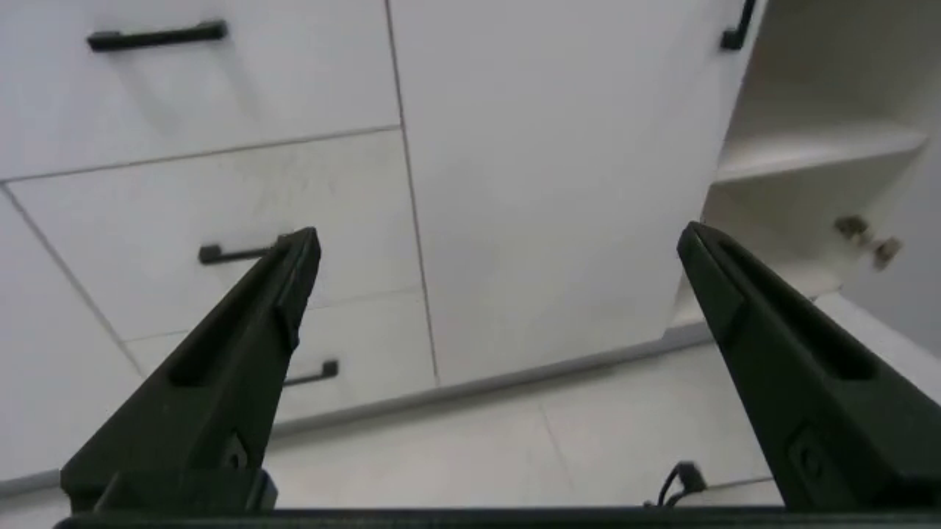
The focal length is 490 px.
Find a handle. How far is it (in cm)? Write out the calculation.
Pixel: (106, 41)
Edges: (89, 43), (226, 29)
Span in the image = sqrt((226 - 89)^2 + (43 - 29)^2) = 138 px
Actual span: about 10.6 cm
Depth = focal length * actual span / span in the image = 490 * 10.6 / 138 = 37.6 cm
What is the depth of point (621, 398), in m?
0.842
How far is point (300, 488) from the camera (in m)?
0.743
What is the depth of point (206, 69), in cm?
42.6
